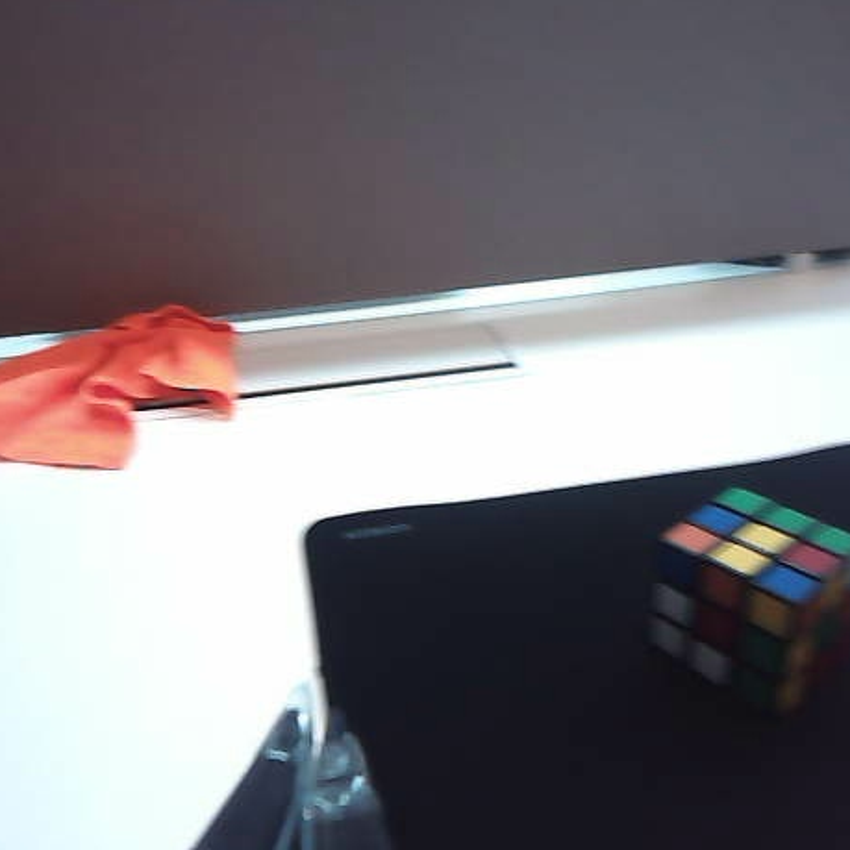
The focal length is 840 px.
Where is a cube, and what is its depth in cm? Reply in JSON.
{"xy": [760, 582], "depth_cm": 31.2}
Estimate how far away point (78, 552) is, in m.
0.450
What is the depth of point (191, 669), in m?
0.369
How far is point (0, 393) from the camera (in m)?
0.566
